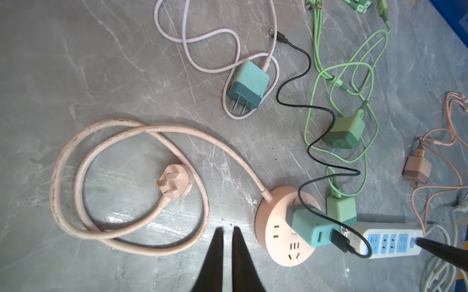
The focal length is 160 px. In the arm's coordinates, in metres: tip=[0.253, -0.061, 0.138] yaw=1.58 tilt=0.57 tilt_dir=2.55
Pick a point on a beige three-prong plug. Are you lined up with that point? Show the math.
Beige three-prong plug: at (174, 181)
Where the gripper would land: (197, 185)
Gap right in the picture ≈ -0.027 m
Gap up in the picture ≈ 0.009 m
Picture right, in the arm's axes = (cos(yaw), sin(yaw)) = (cos(1.58), sin(1.58)) = (-0.009, 1.000)
Picture up, in the arm's axes = (-sin(yaw), cos(yaw)) = (-1.000, -0.009)
Move = gap right × picture right + gap up × picture up = -0.027 × (-0.009, 1.000) + 0.009 × (-1.000, -0.009) = (-0.009, -0.027) m
New position = tip + move = (0.253, -0.061) + (-0.009, -0.027) = (0.244, -0.088) m
Distance to move = √((-0.009)² + (-0.027)²) = 0.028 m
Lined up (within 0.02 m)? 0.028 ≥ 0.02, so no
